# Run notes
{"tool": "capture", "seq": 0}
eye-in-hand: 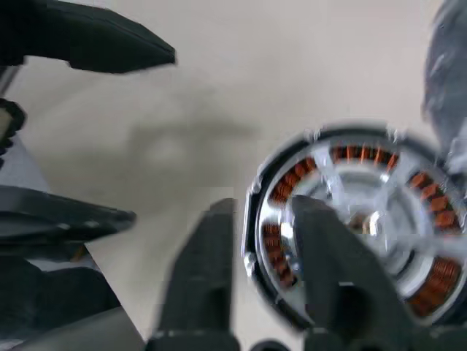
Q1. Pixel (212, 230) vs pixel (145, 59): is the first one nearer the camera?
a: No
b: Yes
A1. b

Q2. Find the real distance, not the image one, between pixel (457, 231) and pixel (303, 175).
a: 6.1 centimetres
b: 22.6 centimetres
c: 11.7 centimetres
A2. a

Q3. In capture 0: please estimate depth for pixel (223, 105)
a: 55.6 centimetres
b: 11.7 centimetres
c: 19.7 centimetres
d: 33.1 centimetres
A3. c

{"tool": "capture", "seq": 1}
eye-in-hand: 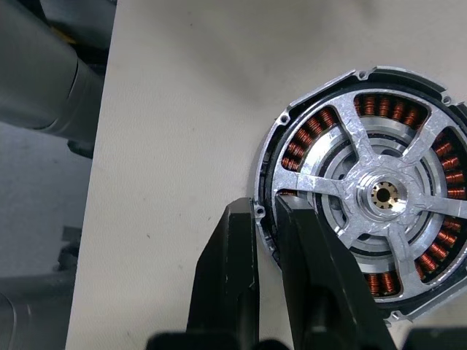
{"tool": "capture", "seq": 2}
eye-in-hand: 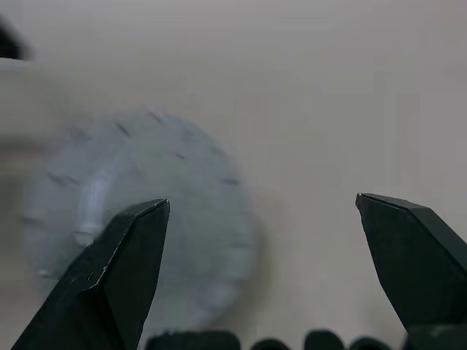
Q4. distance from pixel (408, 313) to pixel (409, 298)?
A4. 0.4 centimetres.

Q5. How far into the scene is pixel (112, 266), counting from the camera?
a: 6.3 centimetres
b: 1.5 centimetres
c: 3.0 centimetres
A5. a

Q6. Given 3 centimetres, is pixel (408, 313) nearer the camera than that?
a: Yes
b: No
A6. b

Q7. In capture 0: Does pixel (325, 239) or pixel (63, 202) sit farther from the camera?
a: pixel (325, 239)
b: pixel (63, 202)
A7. b

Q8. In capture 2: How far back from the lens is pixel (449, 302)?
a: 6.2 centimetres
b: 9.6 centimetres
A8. a

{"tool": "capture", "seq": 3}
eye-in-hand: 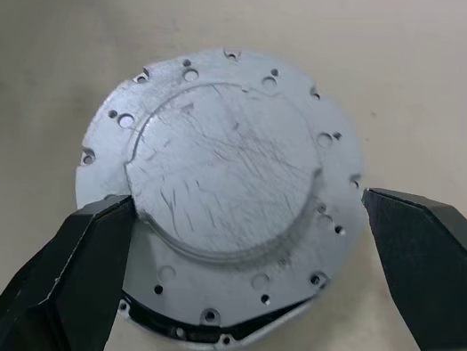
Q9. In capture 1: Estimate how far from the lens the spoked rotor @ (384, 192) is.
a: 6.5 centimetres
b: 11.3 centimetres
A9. b

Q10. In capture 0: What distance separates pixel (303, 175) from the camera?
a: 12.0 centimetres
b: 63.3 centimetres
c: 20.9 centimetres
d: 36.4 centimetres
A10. a

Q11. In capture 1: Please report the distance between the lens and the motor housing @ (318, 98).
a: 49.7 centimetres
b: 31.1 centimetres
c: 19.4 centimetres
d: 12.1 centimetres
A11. d

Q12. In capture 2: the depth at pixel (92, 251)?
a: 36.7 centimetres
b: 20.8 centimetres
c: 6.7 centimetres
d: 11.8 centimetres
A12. c

